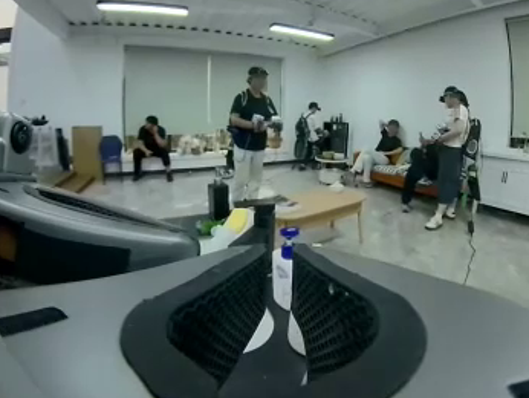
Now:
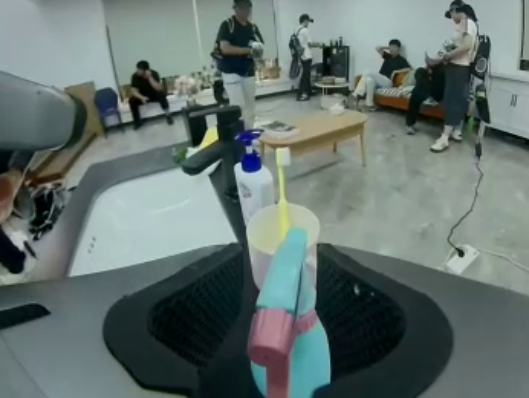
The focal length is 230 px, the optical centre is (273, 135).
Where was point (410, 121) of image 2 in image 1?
[405, 199]
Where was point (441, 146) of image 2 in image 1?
[435, 224]
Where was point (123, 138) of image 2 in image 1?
[120, 187]
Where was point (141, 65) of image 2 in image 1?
[150, 119]
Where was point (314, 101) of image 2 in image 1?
[312, 174]
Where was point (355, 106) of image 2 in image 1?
[352, 182]
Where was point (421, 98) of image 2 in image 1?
[416, 177]
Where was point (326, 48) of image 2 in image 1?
[327, 123]
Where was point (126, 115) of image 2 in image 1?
[127, 165]
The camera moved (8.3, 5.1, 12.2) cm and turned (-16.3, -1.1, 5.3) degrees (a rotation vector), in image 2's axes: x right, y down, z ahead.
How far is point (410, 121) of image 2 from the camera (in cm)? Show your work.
Same point in image 1: (405, 199)
Lens distortion: too large to triangulate
Depth by eye ~ 252.5 cm
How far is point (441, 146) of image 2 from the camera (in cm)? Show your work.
Same point in image 1: (435, 224)
Lens distortion: too large to triangulate
Depth by eye ~ 200.1 cm
